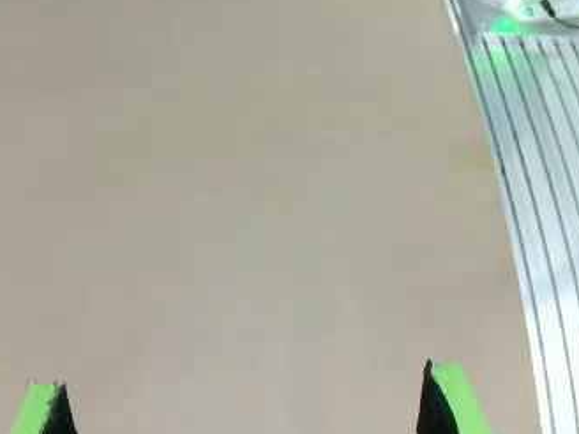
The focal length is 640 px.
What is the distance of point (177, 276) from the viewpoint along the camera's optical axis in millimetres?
533

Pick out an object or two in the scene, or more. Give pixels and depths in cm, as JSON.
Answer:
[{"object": "bare tan tabletop", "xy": [198, 115], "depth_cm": 62.6}]

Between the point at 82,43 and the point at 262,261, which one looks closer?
the point at 262,261

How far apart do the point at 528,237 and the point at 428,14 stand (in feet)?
0.929

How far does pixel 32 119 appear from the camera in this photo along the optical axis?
0.620 m

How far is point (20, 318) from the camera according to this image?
50.6cm

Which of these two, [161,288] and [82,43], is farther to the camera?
[82,43]

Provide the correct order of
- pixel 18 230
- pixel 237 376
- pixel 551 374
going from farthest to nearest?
pixel 551 374, pixel 18 230, pixel 237 376

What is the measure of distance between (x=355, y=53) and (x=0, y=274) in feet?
1.399

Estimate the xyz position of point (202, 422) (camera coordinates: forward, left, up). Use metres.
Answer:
(0.469, 0.063, -0.157)

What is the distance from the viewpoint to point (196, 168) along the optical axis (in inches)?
23.31

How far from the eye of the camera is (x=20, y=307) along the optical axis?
51.1 centimetres

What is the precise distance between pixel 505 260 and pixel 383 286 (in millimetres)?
117

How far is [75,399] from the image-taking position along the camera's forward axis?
1.549 feet

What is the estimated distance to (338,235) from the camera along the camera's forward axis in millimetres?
560

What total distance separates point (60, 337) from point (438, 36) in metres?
0.512

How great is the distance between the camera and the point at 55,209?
56.4 cm

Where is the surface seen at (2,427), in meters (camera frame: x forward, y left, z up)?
(0.456, 0.223, -0.172)
